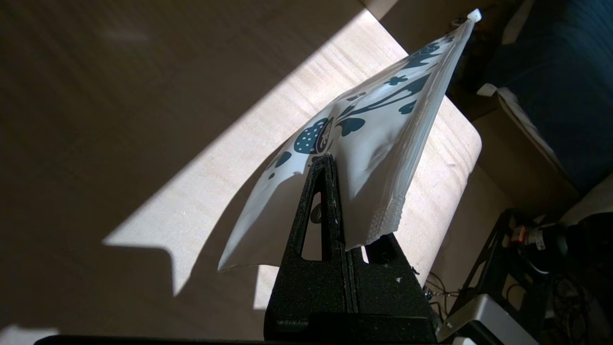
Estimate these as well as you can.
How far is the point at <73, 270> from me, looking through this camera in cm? ~15.2 centimetres
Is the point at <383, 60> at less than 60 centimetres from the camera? yep
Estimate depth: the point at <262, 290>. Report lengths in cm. ~19.3 centimetres
